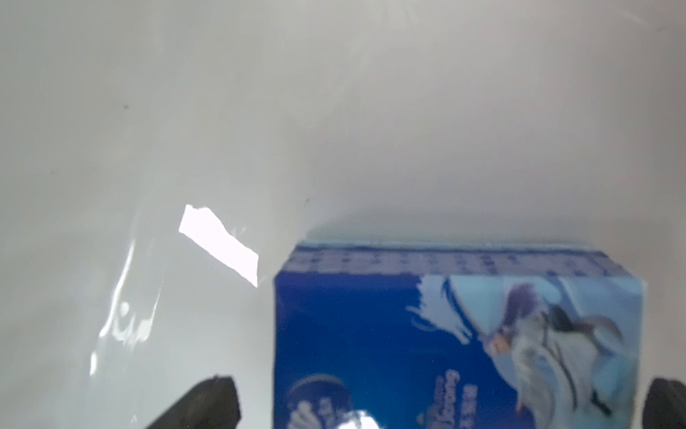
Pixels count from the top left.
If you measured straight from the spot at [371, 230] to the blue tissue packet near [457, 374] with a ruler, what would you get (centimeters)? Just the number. 3.8
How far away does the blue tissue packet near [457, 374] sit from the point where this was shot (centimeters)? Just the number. 9.5
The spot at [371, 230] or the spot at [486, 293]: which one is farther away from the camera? spot at [371, 230]
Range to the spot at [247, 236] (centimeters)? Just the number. 12.2
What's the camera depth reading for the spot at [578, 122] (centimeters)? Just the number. 10.1
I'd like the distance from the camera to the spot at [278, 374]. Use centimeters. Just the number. 9.9
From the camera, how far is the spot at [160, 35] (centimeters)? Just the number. 10.7
